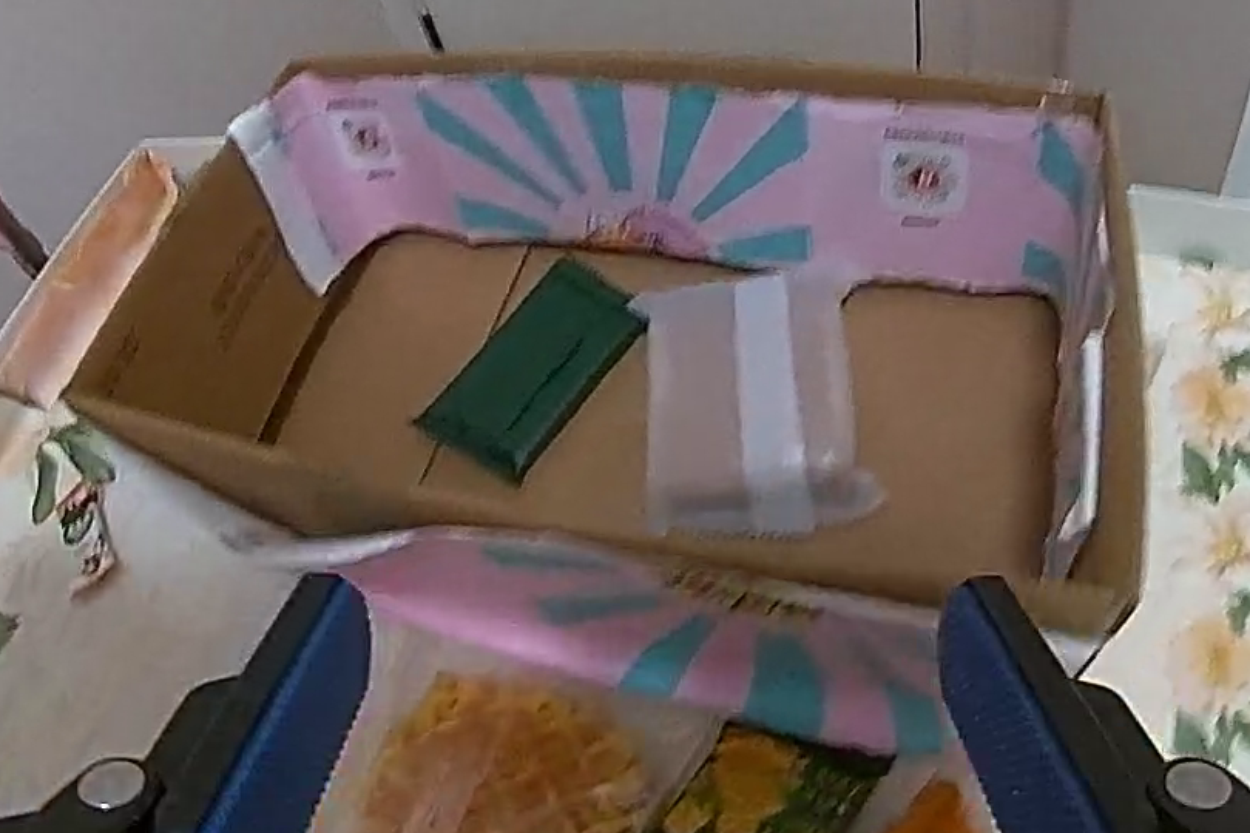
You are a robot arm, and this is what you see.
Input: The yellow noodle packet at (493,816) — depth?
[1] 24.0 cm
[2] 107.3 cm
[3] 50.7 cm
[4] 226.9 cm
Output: 1
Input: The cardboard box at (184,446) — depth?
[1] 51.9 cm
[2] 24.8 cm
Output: 2
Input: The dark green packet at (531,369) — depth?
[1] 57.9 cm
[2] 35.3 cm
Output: 2
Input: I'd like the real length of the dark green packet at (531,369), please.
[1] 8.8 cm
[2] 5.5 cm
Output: 1
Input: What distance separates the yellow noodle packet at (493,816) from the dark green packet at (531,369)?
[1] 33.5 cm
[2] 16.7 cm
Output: 2
